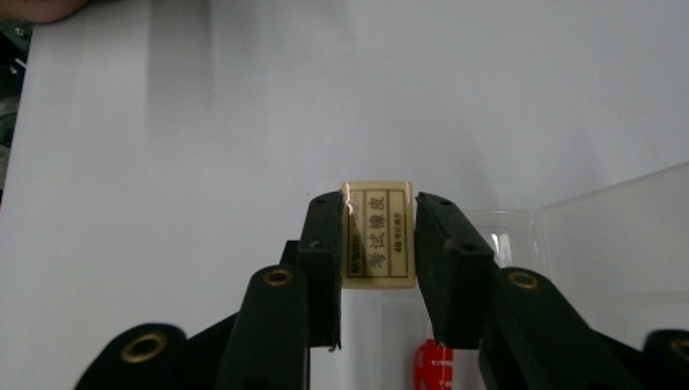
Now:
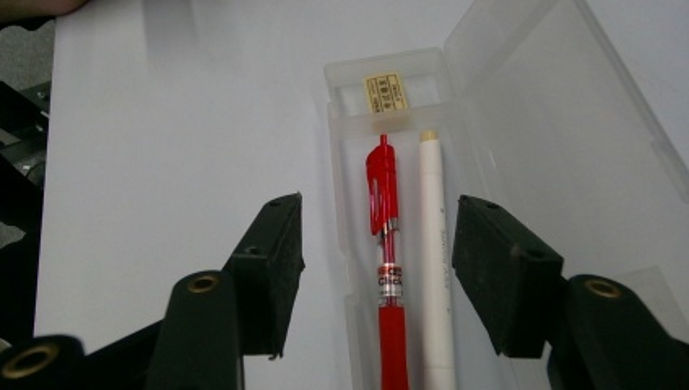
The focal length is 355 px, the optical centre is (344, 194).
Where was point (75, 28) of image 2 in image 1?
[57, 47]
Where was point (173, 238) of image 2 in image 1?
out of view
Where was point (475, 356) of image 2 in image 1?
out of view
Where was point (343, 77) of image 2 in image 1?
hidden
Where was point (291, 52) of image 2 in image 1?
[332, 151]
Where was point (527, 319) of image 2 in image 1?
on the gripper
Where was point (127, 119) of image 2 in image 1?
[107, 206]
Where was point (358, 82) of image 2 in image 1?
hidden
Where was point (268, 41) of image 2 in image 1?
[304, 126]
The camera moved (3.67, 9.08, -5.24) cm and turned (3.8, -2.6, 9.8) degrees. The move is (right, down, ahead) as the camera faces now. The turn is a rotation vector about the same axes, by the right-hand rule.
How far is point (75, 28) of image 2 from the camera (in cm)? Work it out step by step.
In image 1: (57, 47)
Lens distortion: small
Without the rotation = (57, 47) rotated by (-3.8, 2.6, -9.8) degrees = (70, 125)
Shift in y = 125 - 28 = 97 px
Pixels from centre = 125 - 194 = -69 px
Depth = (focal length * move down - pixels from centre * move ahead) / shift = (355 * 9.08 - (-69) * (-5.24)) / 97 = (3223.4 - 361.56) / 97 = 2861.84 / 97 = 29.5 cm
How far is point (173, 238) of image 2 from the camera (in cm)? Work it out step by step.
In image 1: out of view, so can't triangulate
Depth ≈ 19.9 cm
